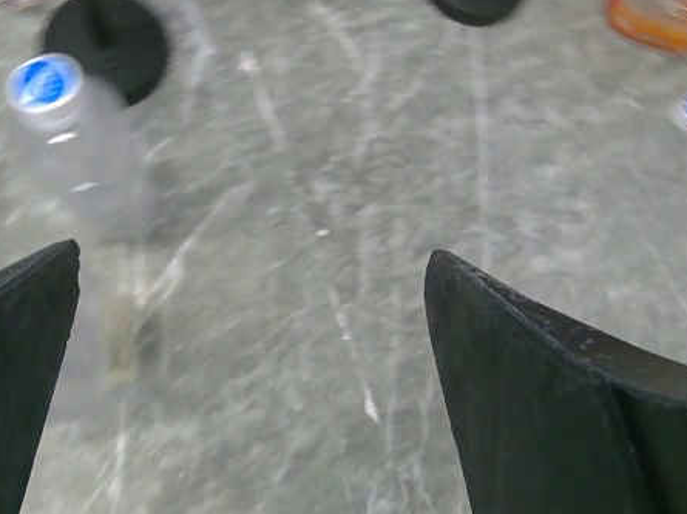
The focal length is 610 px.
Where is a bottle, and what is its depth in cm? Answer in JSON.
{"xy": [70, 127], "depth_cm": 30.4}
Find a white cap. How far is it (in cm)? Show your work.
Position in the image: (42, 88)
Edge pixels: (43, 56), (43, 128)
Size in the image = 128 − 56 = 72 px
Actual size ≈ 3.4 cm
Distance from the camera = focal length × actual size ÷ size in the image = 610 × 3.4 ÷ 72 = 28.8 cm
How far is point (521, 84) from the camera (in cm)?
55.6
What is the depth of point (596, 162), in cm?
54.1
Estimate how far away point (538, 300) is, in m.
0.497
